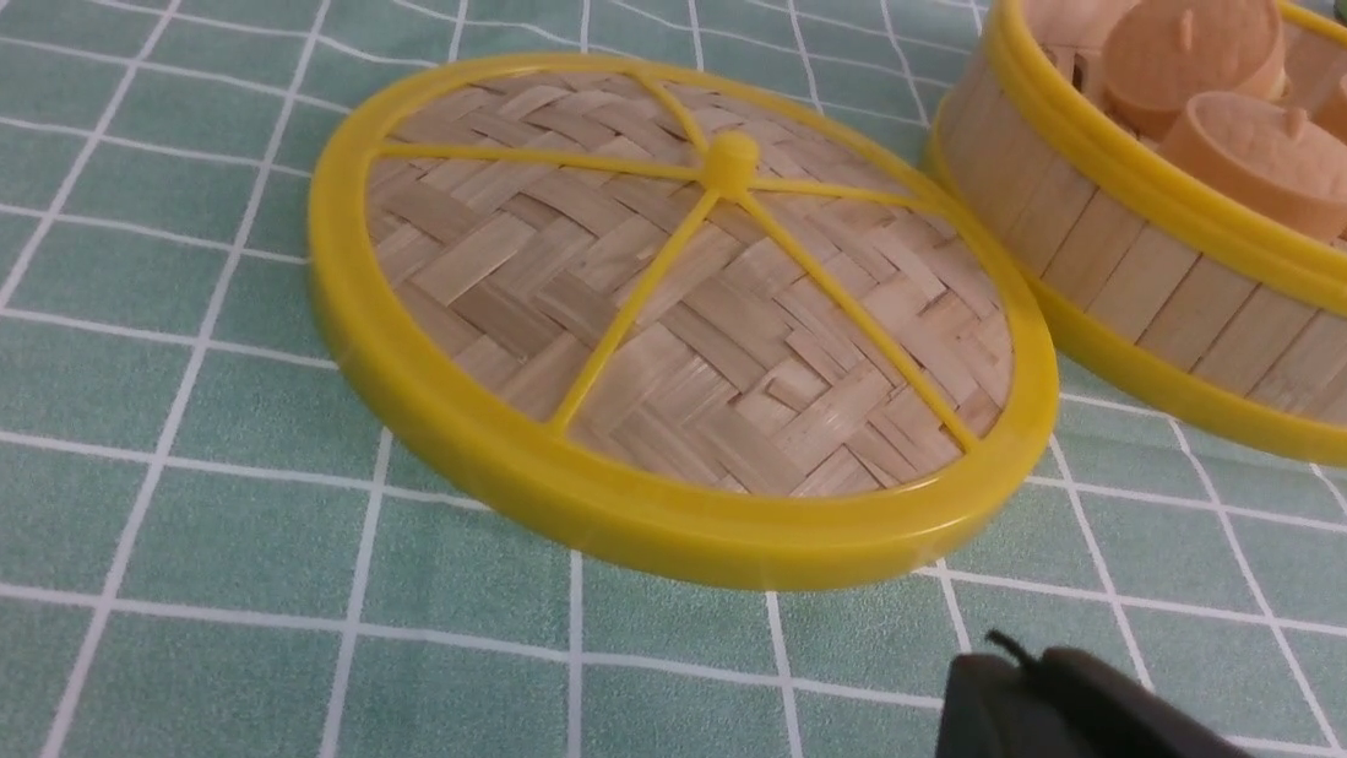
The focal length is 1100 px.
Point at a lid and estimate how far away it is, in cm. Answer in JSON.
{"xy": [675, 320], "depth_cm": 27.7}
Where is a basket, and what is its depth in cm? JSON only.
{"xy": [1204, 304], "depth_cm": 32.7}
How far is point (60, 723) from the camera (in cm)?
19.9
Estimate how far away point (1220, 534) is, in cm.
31.4
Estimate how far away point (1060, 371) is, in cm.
35.0
